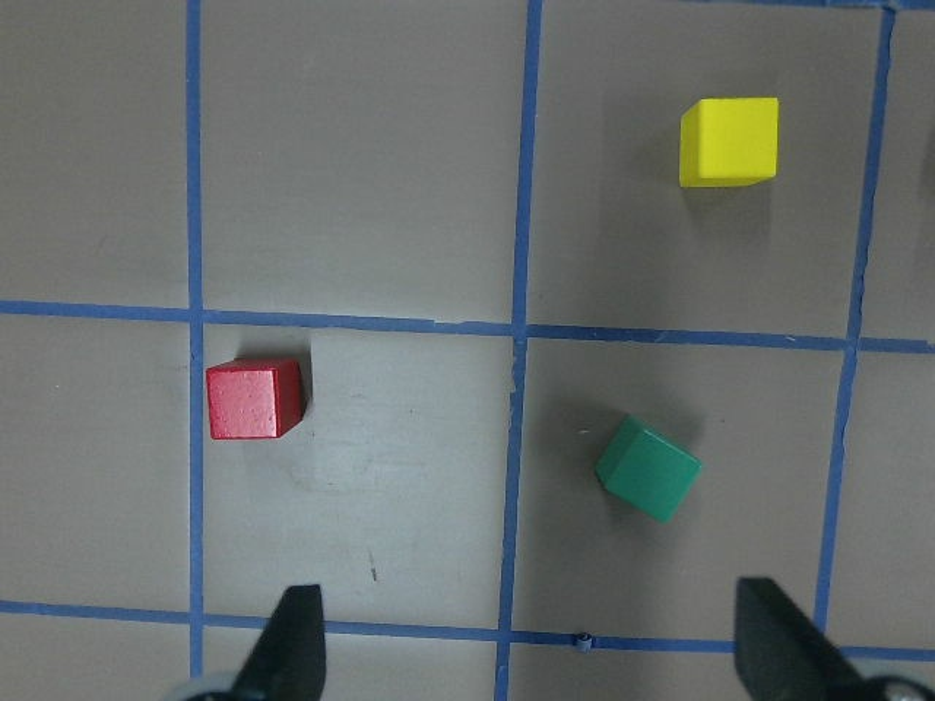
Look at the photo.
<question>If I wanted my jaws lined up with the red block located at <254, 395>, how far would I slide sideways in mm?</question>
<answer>Left by 157 millimeters.</answer>
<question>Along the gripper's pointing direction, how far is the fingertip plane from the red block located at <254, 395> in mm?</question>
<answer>293 millimeters.</answer>
